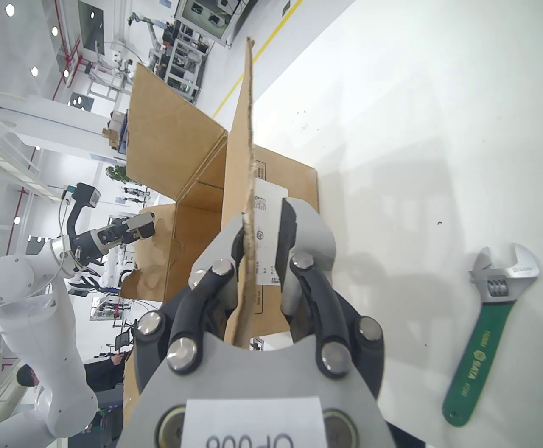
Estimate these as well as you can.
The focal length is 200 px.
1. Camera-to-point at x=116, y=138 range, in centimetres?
~449.9 cm
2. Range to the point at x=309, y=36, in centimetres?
~145.5 cm
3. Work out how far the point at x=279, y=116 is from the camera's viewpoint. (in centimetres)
~46.2 cm
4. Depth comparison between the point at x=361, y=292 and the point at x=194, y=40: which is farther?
the point at x=194, y=40
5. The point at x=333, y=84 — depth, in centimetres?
~33.2 cm
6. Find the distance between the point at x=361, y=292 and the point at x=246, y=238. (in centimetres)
~20.0 cm
